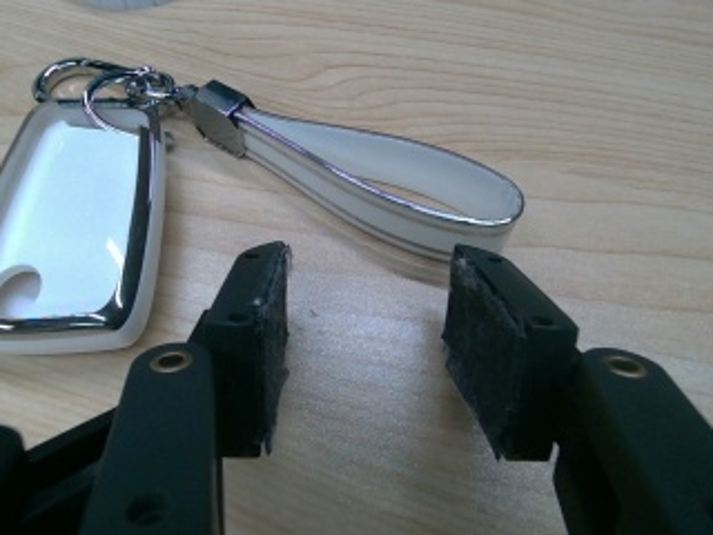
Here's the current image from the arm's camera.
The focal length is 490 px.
Q: Which has more distance from the camera: pixel 54,41 or pixel 304,484?
A: Pixel 54,41
Q: Which has more distance from the camera: pixel 335,433 or pixel 212,502?
A: Pixel 335,433
Q: Which has more distance from the camera: pixel 353,228 or pixel 346,482?
A: Pixel 353,228
Q: What depth does the camera see pixel 18,355 at (millimetres)?
A: ~104 millimeters
Q: What's the spatial distance between pixel 353,228 and pixel 54,41 (millimetres)?
A: ~127 millimeters
Q: How far do you reckon pixel 335,433 is from pixel 18,355 (millimetres)?
A: ~73 millimeters
Q: how far pixel 212,502 from pixel 304,484
(Unit: millimetres)
A: ~52 millimeters
